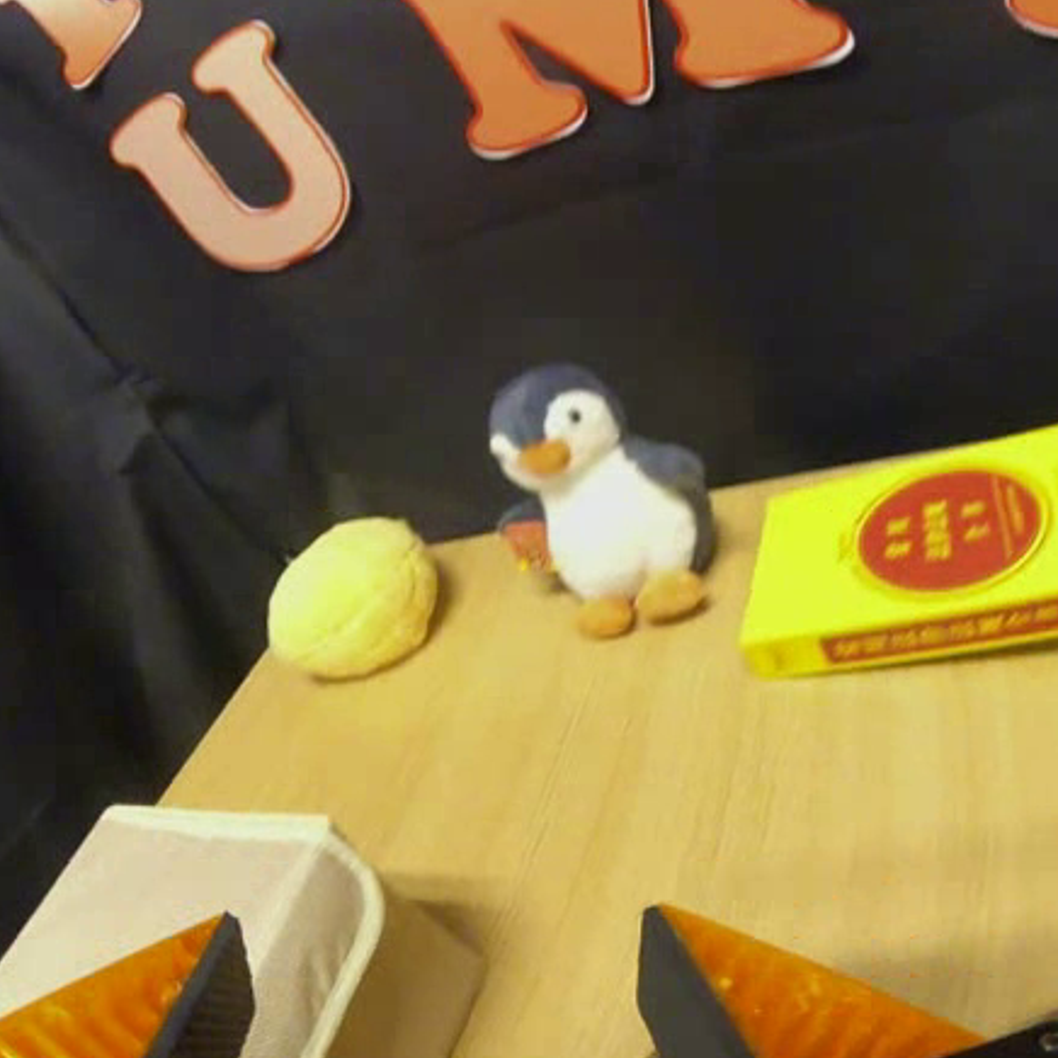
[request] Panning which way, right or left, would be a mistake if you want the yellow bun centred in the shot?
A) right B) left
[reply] A)
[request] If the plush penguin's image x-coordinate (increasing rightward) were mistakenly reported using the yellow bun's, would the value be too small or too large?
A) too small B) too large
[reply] A)
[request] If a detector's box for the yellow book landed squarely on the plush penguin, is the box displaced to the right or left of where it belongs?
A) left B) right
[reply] A)
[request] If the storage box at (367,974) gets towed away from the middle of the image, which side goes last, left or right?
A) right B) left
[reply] A)
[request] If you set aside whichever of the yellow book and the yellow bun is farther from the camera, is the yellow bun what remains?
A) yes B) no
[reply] B)
